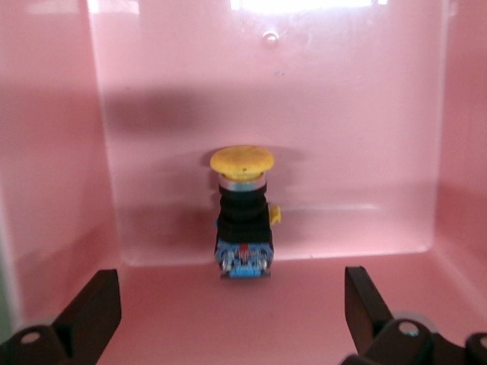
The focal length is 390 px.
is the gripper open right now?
Yes, the two jaws are apart with nothing between them.
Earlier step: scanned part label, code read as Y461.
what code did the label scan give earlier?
It read Y461.
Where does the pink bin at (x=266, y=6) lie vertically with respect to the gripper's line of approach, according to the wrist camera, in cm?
12.9 centimeters up
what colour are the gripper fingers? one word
Black
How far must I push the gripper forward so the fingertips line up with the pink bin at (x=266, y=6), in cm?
8.1 centimeters
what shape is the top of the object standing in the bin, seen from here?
It's a rounded mushroom-like cap.
